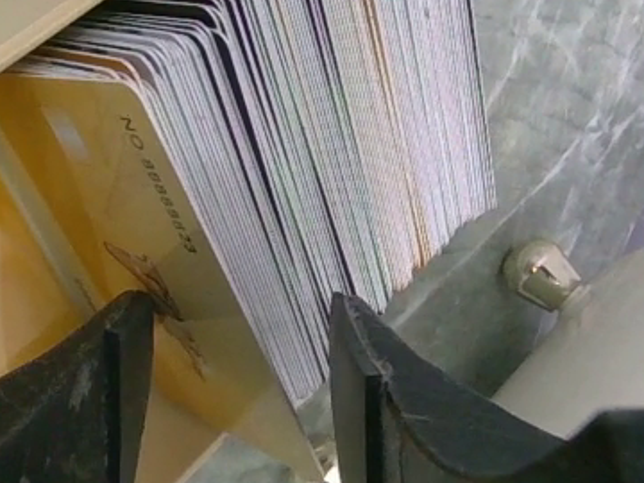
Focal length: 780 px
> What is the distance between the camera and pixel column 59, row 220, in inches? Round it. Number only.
6
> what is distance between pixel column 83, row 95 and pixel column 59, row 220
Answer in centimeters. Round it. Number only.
5
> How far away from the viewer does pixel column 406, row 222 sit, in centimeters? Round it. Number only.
17
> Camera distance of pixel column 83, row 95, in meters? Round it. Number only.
0.12
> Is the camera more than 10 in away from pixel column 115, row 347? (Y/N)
N
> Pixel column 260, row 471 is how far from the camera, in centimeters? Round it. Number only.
26
